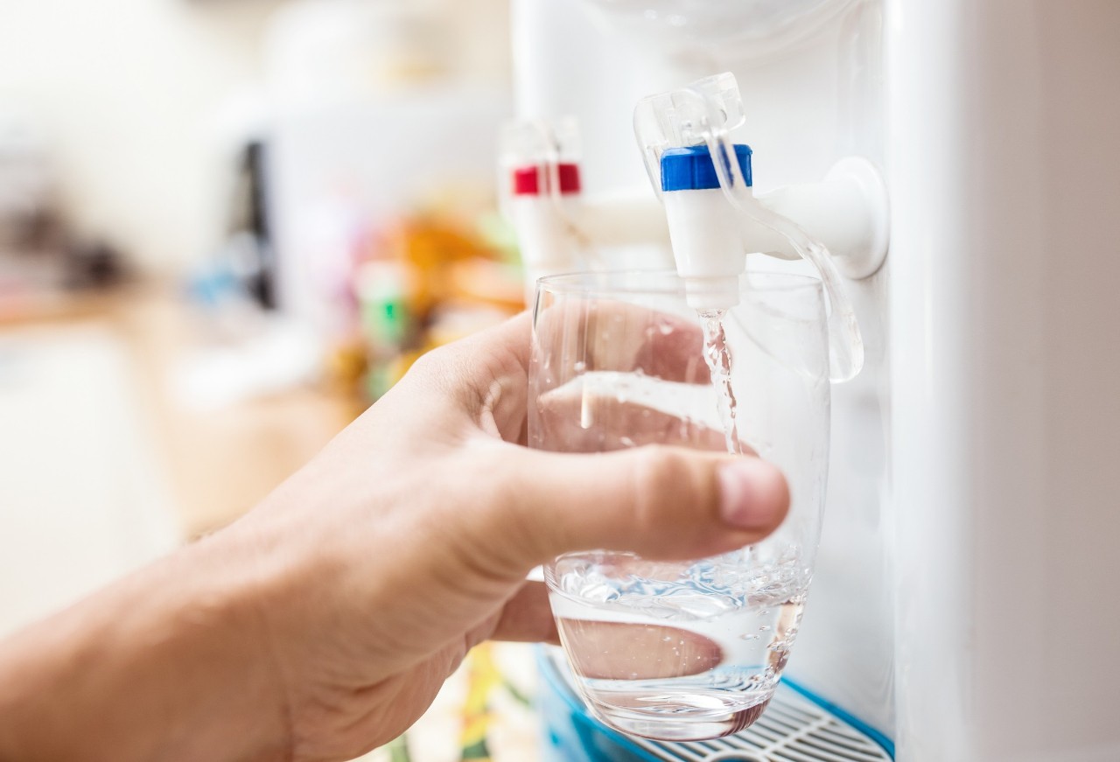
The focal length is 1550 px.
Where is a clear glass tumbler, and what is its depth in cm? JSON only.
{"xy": [673, 397], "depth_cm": 43.7}
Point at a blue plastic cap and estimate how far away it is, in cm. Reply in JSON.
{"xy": [696, 168], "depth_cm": 38.5}
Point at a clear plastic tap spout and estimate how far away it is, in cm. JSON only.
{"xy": [712, 129], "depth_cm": 38.3}
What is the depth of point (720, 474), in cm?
36.5
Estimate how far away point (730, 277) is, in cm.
39.3
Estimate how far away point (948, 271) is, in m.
0.385
